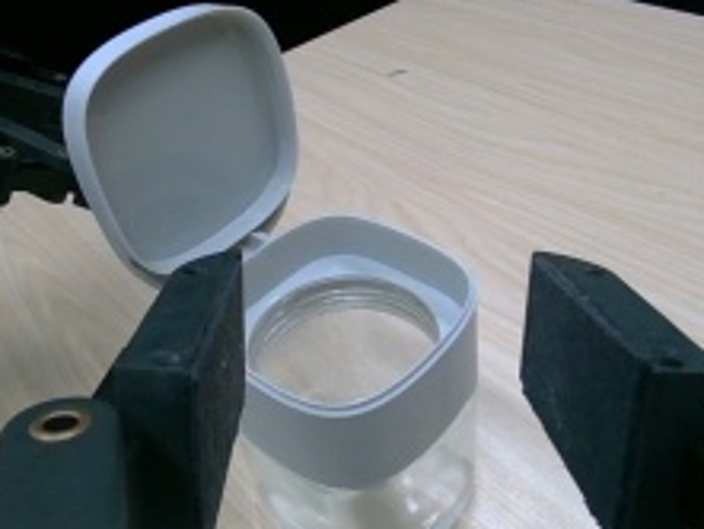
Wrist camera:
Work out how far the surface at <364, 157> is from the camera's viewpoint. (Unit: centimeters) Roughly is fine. About 46 centimeters.
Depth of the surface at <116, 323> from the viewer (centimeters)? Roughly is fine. I'd estimate 36 centimeters.
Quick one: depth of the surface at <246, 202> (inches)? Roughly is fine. It's about 9 inches away.
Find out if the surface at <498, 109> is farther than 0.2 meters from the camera yes
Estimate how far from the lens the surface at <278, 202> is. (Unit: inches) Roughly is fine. That's 9 inches.
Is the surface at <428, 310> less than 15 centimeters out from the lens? no
